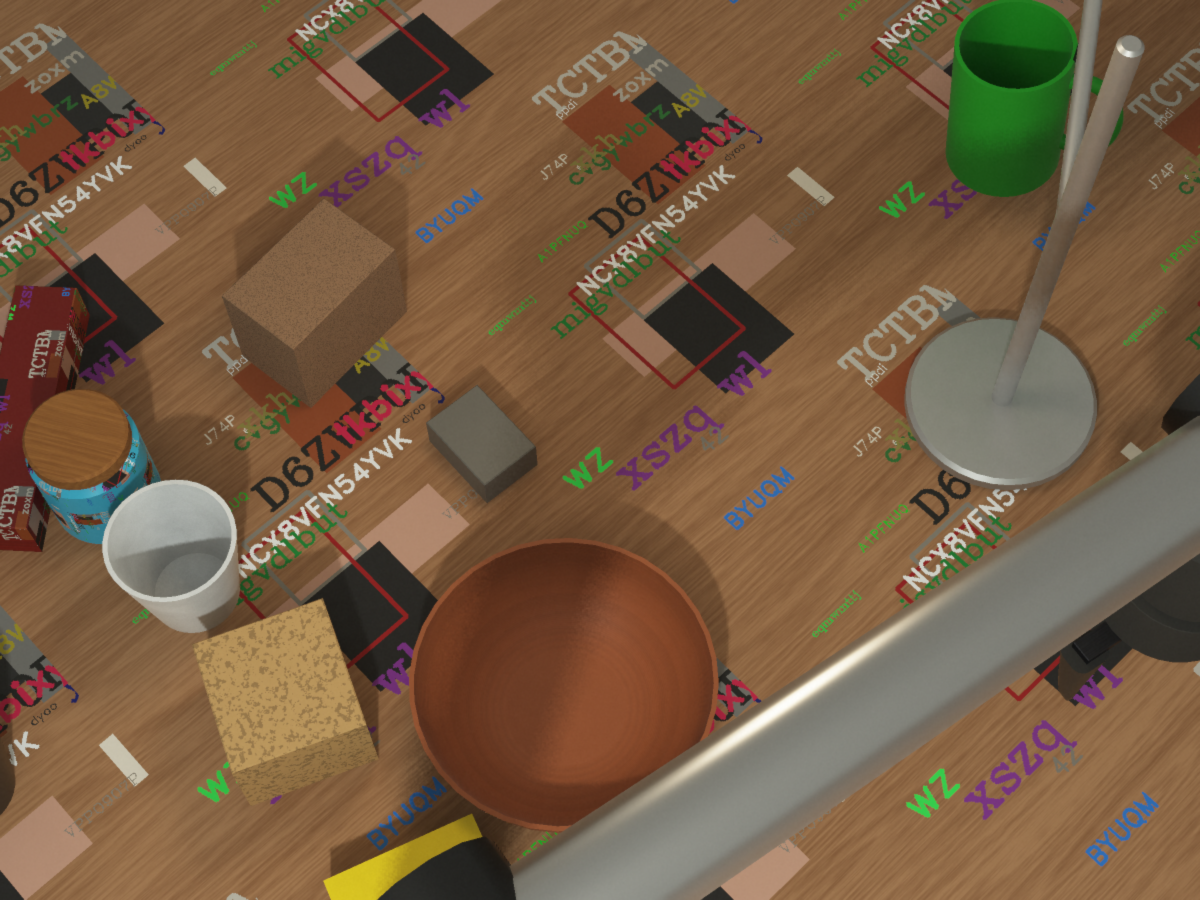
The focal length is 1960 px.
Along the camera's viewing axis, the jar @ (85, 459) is 1.2 meters out.
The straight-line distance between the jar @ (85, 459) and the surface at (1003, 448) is 0.6 meters.
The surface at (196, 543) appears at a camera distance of 1.3 meters.
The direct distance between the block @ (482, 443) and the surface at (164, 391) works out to 0.2 meters.
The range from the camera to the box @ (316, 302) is 1.3 meters.
